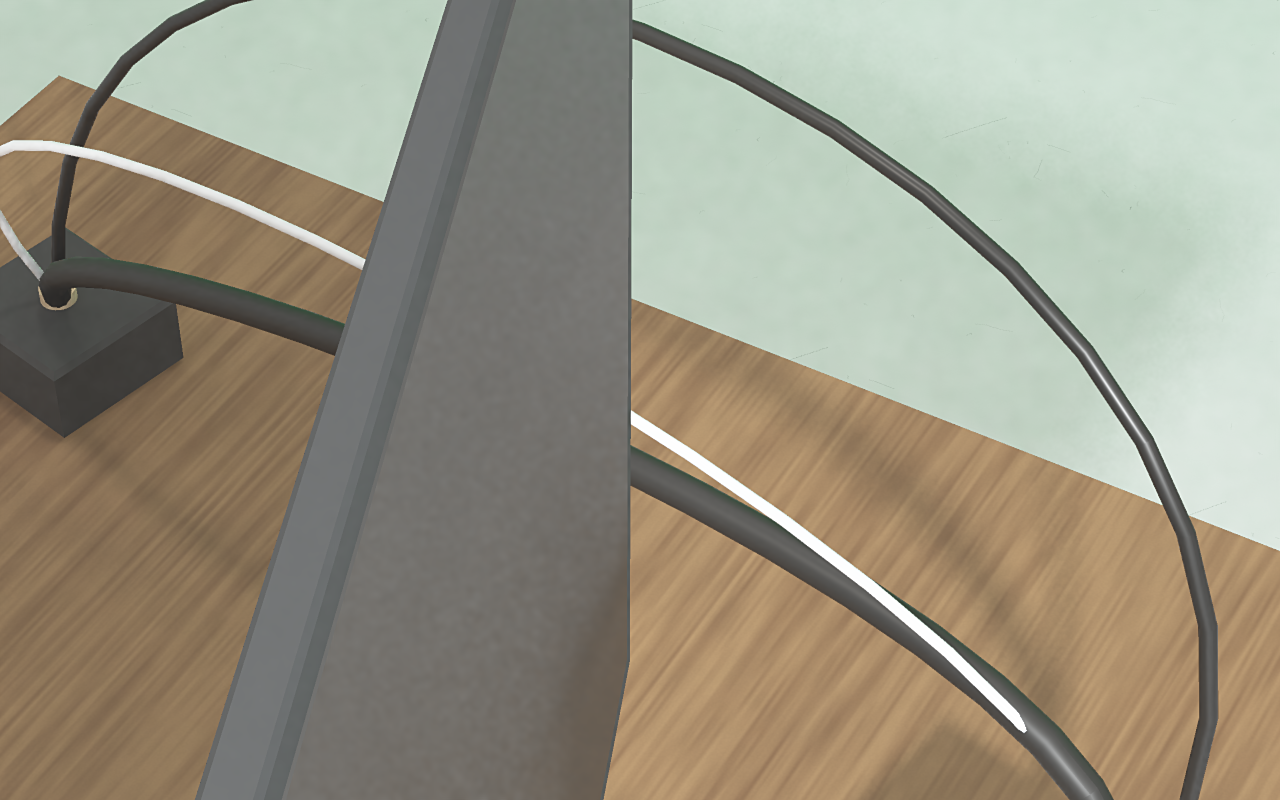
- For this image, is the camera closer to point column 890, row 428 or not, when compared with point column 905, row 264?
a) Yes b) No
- a
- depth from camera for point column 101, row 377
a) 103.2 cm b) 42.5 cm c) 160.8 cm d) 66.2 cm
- a
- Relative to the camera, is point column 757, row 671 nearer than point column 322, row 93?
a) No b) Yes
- b
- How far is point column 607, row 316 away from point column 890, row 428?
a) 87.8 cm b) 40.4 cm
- b
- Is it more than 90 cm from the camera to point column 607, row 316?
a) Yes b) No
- b
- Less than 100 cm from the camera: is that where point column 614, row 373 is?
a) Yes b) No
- a
